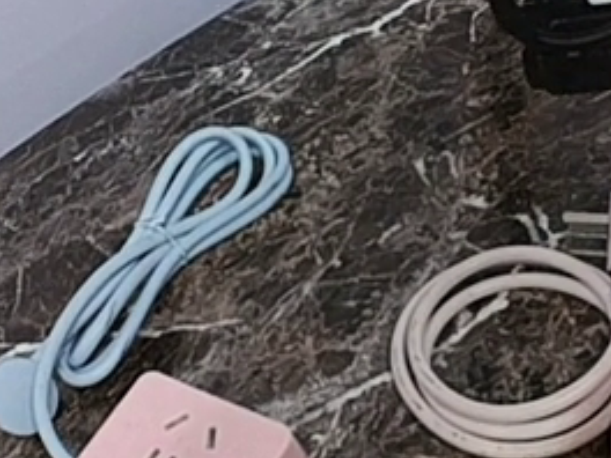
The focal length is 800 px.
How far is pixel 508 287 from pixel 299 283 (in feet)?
0.333

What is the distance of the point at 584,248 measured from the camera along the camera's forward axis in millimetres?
352

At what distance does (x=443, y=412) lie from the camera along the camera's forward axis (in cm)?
30.4

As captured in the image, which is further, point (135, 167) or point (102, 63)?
point (102, 63)

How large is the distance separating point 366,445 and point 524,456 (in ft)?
0.208

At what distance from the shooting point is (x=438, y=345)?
33.7cm

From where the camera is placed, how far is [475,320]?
1.121 ft

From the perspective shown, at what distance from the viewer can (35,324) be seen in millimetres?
414

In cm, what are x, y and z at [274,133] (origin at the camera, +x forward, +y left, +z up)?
(48.7, 1.9, 5.9)

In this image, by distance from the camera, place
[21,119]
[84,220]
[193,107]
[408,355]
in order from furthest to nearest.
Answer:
[21,119] → [193,107] → [84,220] → [408,355]

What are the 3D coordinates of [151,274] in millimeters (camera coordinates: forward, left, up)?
(391, 76, -23)

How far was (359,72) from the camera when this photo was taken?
0.515m

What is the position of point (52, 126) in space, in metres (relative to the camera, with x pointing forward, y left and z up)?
(0.574, 0.191, 0.073)

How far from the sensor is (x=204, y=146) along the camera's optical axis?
1.412 ft

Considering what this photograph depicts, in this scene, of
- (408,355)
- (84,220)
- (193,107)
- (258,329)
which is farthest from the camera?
(193,107)

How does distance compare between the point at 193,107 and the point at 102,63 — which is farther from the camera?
the point at 102,63

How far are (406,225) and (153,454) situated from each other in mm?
208

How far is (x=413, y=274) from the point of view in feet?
1.220

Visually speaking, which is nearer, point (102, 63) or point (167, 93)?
point (167, 93)

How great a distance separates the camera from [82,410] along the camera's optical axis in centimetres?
36.2

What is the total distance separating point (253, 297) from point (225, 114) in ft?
0.562

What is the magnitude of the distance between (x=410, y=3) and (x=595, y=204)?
0.860 feet

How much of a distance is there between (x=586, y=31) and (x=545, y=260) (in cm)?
16.8
